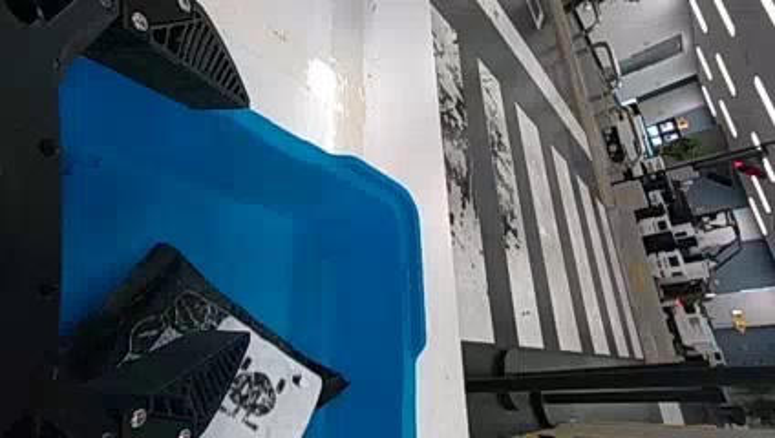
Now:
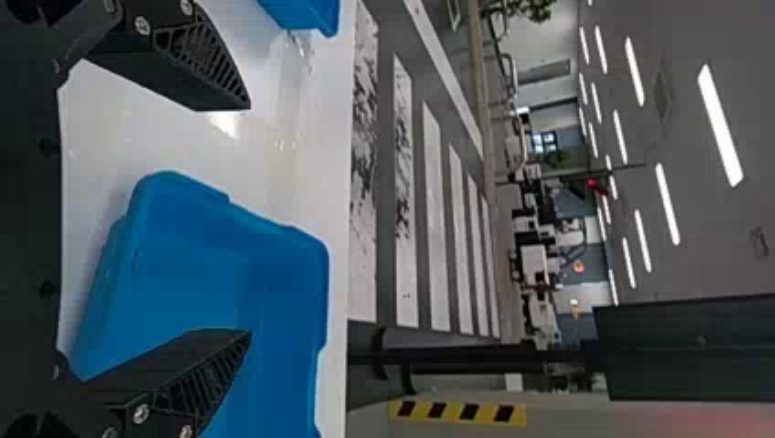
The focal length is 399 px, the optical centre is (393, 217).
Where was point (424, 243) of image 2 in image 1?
[539, 254]
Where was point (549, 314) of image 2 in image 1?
[703, 329]
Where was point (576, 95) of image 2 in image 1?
[696, 73]
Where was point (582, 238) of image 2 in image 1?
[733, 235]
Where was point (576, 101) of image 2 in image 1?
[697, 79]
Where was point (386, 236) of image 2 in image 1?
[494, 247]
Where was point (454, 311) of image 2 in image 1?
[583, 328]
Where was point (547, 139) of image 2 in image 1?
[665, 128]
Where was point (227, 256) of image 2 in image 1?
[268, 218]
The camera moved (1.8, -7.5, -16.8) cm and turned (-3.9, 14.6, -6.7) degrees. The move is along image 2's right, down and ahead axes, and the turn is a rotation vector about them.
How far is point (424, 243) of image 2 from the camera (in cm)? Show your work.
Same point in image 1: (539, 254)
Lens distortion: small
Corrected for the turn = (539, 254) rotated by (3.9, -14.6, 6.7) degrees = (428, 235)
Disparity in y = 235 − 243 = -8 px, too small to triangulate
Estimated depth ≈ 346.6 cm
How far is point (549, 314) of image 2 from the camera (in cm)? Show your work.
Same point in image 1: (703, 329)
Lens distortion: small
Corrected for the turn = (703, 329) rotated by (3.9, -14.6, 6.7) degrees = (550, 312)
Disparity in y = 312 − 314 = -2 px, too small to triangulate
Estimated depth ≈ 891.6 cm
